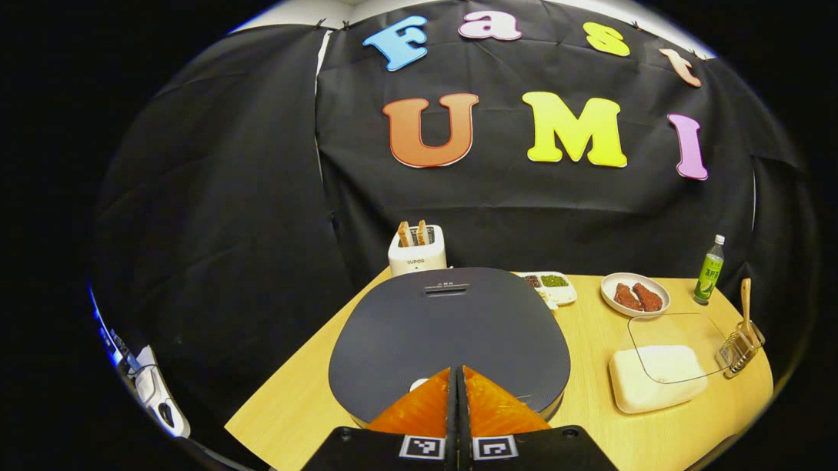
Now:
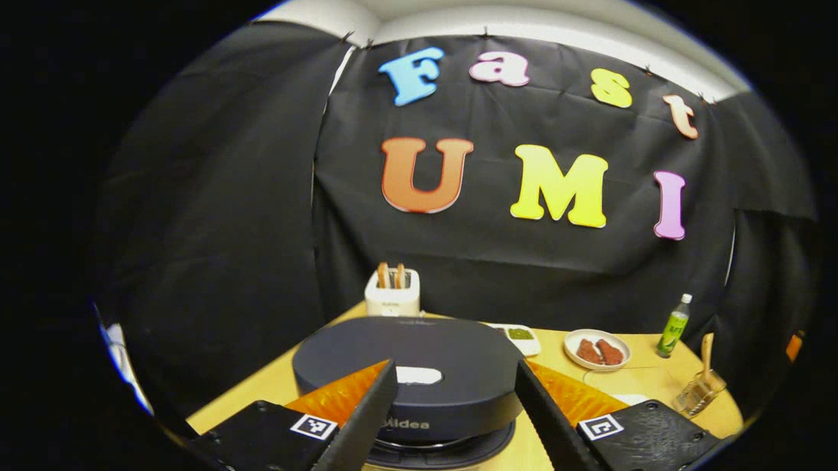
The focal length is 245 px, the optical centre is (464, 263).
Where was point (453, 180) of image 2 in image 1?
[464, 131]
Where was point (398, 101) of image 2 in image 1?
[391, 67]
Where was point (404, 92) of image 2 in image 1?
[395, 59]
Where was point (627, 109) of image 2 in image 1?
[627, 57]
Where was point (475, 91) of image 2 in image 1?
[468, 48]
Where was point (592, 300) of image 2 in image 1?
[622, 244]
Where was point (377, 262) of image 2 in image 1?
[397, 222]
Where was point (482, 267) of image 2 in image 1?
[506, 216]
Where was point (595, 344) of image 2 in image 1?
[632, 289]
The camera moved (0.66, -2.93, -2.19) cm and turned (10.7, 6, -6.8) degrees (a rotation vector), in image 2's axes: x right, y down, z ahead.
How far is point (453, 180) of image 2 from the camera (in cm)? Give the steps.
Same point in image 1: (464, 131)
Lens distortion: too large to triangulate
Depth ≈ 79.9 cm
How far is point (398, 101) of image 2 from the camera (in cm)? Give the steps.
Same point in image 1: (391, 67)
Lens distortion: too large to triangulate
Depth ≈ 73.6 cm
